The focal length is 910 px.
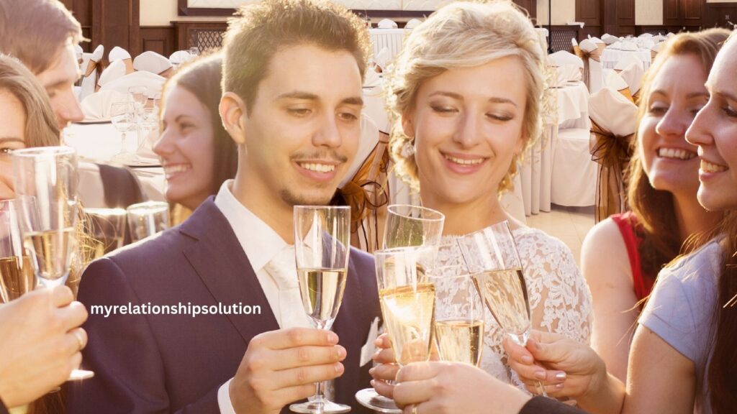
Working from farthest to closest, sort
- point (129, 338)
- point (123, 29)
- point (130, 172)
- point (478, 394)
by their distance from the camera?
point (123, 29), point (130, 172), point (129, 338), point (478, 394)

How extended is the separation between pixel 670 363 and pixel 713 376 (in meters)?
0.09

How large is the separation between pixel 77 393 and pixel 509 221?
113cm

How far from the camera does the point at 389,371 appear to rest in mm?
1438

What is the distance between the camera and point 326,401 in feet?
4.70

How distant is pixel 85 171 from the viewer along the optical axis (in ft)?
9.40

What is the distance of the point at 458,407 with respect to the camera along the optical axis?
1.24 metres

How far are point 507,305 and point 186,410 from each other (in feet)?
1.79

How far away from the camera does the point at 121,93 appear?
16.9ft

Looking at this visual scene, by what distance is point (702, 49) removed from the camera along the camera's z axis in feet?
7.80

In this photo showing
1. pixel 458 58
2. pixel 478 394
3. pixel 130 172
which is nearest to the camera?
pixel 478 394

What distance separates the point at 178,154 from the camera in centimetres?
233

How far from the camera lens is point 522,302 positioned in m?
1.45

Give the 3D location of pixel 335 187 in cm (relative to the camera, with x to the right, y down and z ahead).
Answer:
(-6, -4, 175)

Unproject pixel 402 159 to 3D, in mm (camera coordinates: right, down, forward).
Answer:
(88, -121, 2342)

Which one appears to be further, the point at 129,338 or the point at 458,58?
the point at 458,58

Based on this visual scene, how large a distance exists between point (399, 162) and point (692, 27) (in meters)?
18.3

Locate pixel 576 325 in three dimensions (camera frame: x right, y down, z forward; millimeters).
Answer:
(470, 270, 2064)

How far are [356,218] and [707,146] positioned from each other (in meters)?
1.55

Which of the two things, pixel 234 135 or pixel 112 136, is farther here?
pixel 112 136

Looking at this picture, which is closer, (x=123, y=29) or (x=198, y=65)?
(x=198, y=65)

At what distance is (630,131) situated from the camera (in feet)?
13.5

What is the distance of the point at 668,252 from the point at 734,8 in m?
18.3
